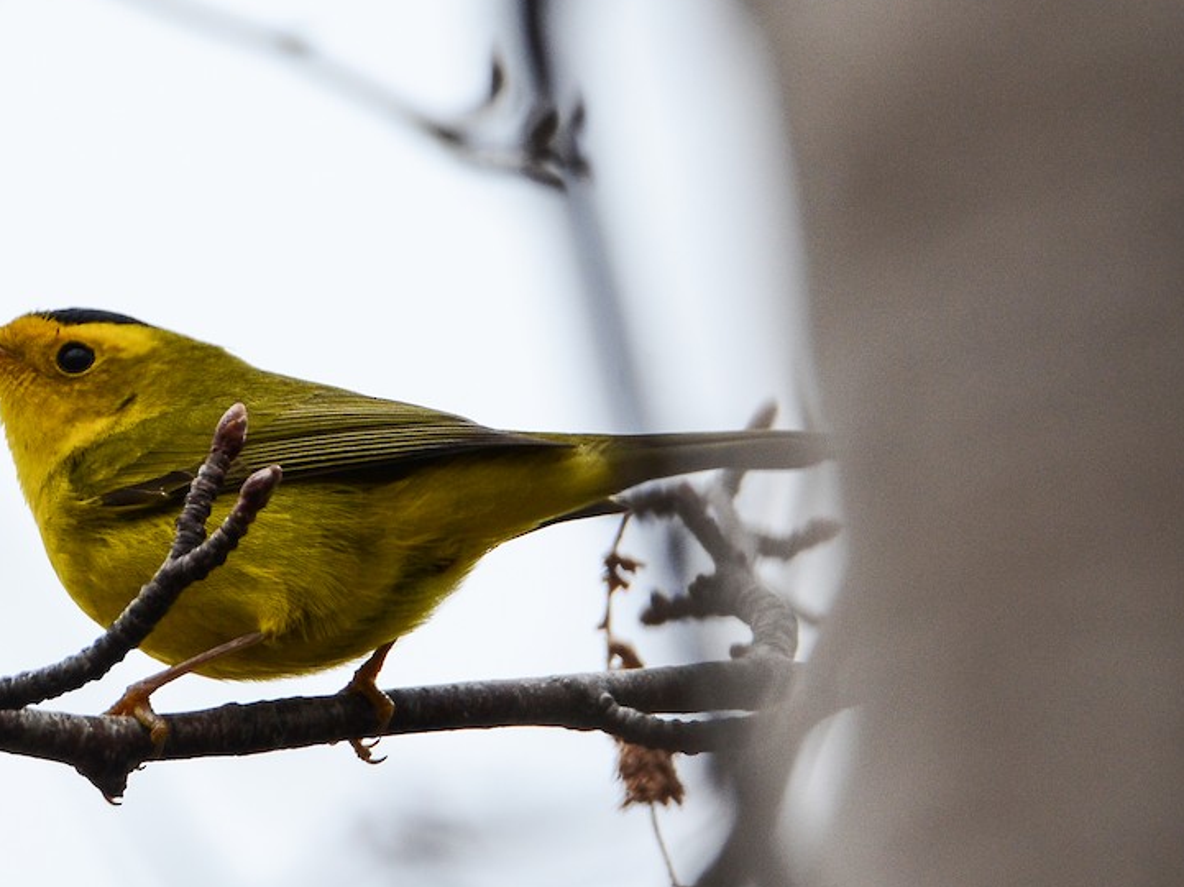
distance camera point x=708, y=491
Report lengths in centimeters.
34.9 cm
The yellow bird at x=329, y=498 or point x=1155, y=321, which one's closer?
point x=1155, y=321
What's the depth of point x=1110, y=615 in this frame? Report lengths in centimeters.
16.9 cm
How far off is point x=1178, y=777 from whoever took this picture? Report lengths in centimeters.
16.8 cm
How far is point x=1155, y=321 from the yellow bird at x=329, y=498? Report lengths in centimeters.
20.4 cm
